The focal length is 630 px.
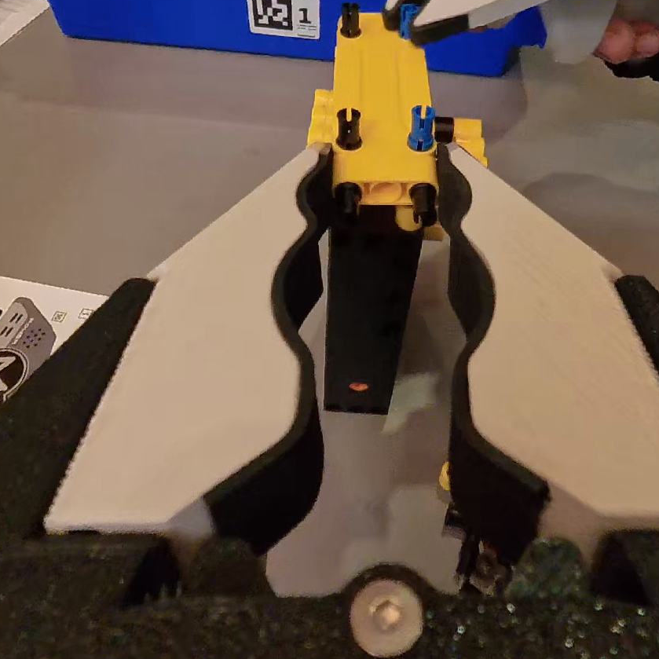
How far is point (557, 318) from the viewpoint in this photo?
0.086 meters

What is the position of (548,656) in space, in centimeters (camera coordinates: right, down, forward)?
(1.8, 2.5, 5.4)

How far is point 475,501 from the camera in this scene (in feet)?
0.257

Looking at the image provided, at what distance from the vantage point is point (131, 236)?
28.9cm

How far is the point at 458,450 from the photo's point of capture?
0.078m

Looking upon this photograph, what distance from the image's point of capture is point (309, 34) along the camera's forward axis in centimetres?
34.6

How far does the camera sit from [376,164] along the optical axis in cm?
13.5

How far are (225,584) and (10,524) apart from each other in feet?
0.076

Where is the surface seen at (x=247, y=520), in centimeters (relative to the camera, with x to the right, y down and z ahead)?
(-0.8, 2.0, 7.4)

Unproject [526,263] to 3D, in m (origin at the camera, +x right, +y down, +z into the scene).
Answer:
(0.031, -0.011, 0.095)

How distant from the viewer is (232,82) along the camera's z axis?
1.150ft

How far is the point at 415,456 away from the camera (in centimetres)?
23.7

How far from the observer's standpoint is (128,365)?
0.085 m
